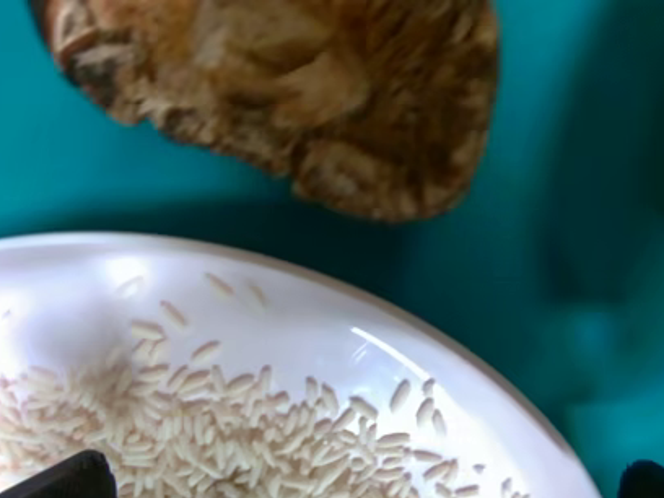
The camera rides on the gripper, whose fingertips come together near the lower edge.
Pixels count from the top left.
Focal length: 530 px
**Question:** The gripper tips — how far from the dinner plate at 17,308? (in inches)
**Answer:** 3 inches.

